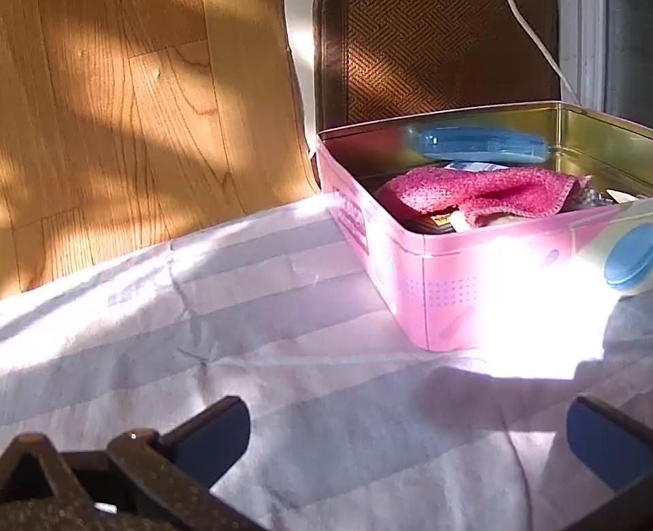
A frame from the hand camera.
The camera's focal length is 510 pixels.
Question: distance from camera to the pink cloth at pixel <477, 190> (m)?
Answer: 0.363

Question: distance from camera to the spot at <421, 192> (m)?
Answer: 0.386

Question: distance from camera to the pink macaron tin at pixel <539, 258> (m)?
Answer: 0.263

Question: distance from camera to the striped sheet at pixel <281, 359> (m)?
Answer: 0.300

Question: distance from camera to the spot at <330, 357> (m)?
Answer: 0.293

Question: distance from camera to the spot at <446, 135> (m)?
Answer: 0.514

